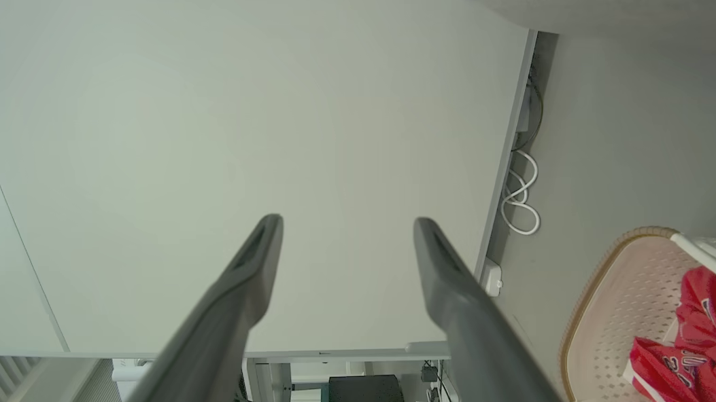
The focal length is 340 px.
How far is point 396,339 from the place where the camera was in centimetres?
100.3

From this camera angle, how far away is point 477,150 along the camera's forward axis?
768 millimetres

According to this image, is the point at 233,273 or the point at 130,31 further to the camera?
the point at 130,31

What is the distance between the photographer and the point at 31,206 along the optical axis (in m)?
0.727

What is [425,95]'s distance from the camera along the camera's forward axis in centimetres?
70.5

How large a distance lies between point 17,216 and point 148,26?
57.1 cm

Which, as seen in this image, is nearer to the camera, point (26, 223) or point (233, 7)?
point (233, 7)

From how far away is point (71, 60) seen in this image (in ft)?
2.002

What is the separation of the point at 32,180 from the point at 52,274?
0.868 ft

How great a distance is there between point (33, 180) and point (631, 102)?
3.907 feet

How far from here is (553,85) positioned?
0.718m

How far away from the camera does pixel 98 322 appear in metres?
0.880

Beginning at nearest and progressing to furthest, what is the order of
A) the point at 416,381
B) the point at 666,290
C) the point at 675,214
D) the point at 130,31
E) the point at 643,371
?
the point at 643,371, the point at 666,290, the point at 675,214, the point at 130,31, the point at 416,381

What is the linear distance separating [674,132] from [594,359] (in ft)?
1.127

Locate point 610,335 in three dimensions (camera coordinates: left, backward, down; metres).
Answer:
(-0.352, -0.451, 0.188)

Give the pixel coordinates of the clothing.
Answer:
[713,367]

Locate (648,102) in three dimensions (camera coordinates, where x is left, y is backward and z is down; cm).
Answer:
(-44.4, -49.9, -15.1)

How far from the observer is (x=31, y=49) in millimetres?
594
